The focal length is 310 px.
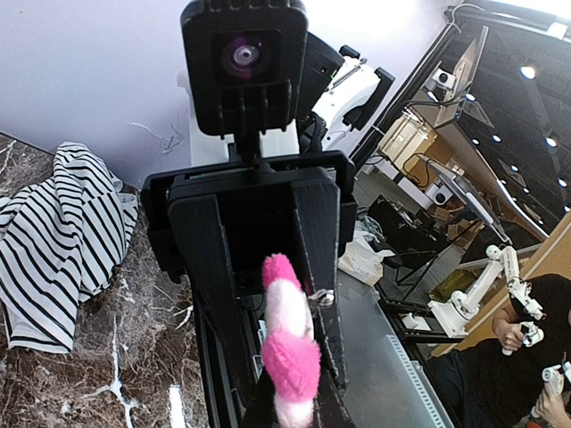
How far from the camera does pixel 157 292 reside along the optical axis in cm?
41.9

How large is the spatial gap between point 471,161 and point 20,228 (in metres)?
6.037

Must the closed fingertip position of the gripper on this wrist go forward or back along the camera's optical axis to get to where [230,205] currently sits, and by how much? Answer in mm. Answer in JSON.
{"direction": "forward", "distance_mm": 34}

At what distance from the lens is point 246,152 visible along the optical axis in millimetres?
133

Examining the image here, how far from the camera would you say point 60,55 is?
1.431 ft

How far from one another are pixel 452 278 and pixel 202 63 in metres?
4.082

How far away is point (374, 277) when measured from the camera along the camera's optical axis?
2.761ft

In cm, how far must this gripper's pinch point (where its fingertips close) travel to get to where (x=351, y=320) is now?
62.3

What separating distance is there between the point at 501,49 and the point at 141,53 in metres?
4.096

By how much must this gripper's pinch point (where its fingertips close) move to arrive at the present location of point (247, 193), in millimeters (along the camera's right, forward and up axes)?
(-17, 32, 62)

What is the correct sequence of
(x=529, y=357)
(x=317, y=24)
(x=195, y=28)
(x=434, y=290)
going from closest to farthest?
(x=195, y=28)
(x=317, y=24)
(x=529, y=357)
(x=434, y=290)

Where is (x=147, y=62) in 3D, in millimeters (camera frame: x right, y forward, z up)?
(-260, 504, 287)

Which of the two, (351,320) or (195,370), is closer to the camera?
(195,370)

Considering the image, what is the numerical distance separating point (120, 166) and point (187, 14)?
628mm

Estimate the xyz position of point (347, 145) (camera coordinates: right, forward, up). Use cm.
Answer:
(15.8, 72.3, 16.0)

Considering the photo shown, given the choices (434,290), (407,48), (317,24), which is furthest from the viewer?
(434,290)

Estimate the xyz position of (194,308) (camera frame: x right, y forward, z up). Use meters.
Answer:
(-0.135, 0.443, -0.148)

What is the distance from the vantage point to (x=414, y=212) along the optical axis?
3.993m

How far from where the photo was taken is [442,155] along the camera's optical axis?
189.19 inches

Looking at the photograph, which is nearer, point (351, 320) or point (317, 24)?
point (317, 24)

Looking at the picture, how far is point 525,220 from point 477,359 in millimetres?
4899

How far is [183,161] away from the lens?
0.642m

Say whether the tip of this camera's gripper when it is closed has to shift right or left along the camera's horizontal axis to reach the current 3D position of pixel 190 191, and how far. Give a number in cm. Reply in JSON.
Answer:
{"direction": "left", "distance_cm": 4.0}

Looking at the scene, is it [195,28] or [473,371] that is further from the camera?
[473,371]

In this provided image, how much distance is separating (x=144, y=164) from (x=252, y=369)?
24.51 inches

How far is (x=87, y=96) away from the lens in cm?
50.1

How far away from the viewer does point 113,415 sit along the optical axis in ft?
0.209
